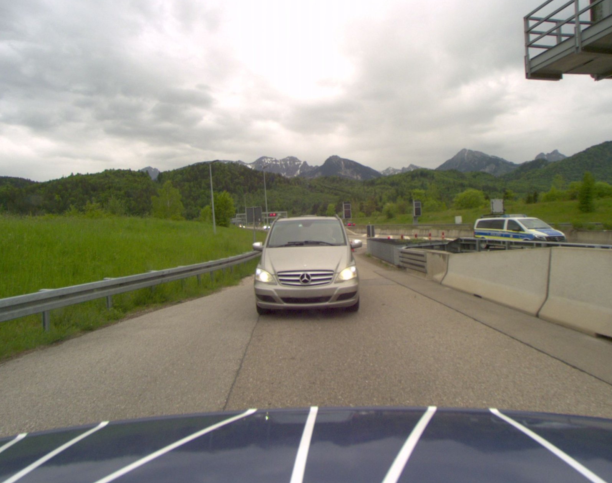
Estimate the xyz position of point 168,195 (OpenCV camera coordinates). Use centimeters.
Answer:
(-2355, -791, 6077)

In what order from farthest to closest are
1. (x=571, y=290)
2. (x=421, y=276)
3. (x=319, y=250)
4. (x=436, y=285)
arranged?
(x=421, y=276) > (x=436, y=285) > (x=319, y=250) > (x=571, y=290)

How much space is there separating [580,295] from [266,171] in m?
48.1

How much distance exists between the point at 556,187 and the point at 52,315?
77447 millimetres

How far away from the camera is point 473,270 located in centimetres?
778

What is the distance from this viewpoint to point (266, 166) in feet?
165

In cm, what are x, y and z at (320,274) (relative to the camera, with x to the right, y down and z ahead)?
(25, 54, 587)

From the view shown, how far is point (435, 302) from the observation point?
7541 mm

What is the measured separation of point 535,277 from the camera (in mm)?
5799

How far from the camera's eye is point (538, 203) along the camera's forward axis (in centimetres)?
5834

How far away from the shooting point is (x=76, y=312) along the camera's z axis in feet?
19.2

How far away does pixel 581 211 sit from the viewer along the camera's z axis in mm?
46004

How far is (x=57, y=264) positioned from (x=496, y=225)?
1999cm

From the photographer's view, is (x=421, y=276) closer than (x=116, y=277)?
No

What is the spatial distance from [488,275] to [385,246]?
8455mm

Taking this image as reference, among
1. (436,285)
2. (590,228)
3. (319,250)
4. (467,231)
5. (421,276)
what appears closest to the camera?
(319,250)

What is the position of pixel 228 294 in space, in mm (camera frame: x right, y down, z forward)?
(-2080, 1447, 9648)

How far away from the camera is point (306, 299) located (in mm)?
5716

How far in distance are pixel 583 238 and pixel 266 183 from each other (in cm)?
3827

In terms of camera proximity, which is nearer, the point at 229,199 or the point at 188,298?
the point at 188,298

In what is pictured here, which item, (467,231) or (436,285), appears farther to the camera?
(467,231)

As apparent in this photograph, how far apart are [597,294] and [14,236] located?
15.2m

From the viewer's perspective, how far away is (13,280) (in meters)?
7.91
